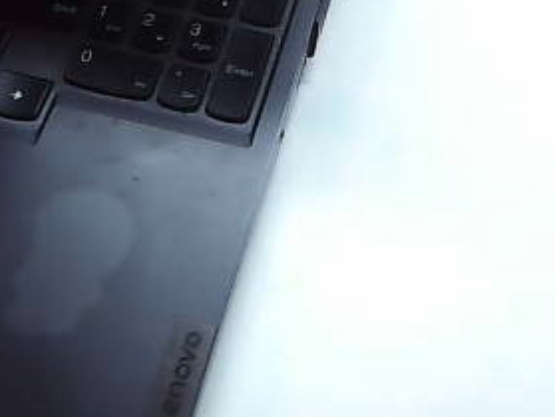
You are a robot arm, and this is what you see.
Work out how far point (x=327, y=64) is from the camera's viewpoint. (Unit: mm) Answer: 305
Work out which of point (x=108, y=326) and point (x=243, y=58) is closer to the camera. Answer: point (x=108, y=326)
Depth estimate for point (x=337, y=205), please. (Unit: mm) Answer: 281
